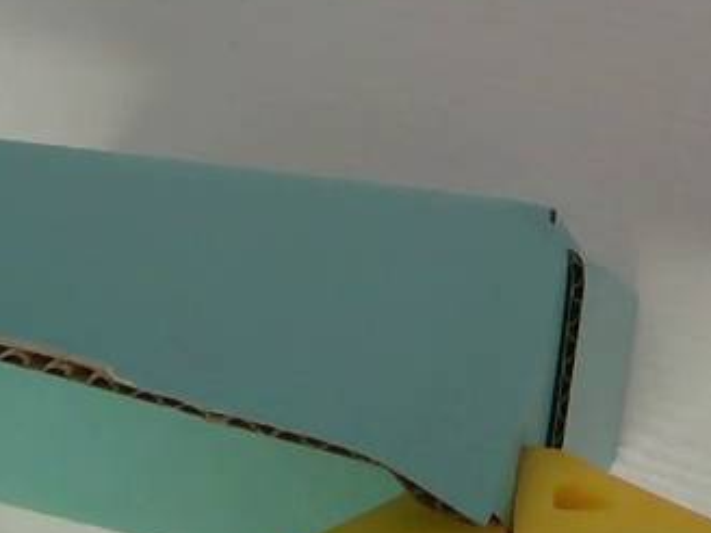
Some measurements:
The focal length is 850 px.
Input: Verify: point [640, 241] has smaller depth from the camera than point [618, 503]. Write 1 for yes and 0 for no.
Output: 0
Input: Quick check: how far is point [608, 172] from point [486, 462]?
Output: 5 inches.
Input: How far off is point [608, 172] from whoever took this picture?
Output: 8 inches.
